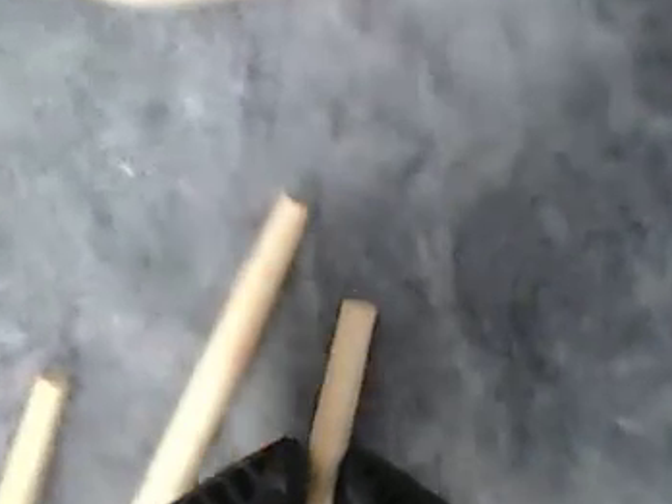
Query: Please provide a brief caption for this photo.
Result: Wooden sticks on a mottled grey surface
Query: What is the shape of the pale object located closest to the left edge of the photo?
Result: It is long, narrow and straight, with a blunt end.
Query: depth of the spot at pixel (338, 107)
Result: It's roughly 114 millimeters from the lens.
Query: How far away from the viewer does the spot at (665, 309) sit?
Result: I'd say 108 millimeters.
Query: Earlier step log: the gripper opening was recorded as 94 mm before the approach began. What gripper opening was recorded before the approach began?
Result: 94 mm
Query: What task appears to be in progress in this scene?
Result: Picking up or placing wooden sticks
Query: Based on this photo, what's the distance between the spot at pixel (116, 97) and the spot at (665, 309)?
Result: It's about 78 millimeters.
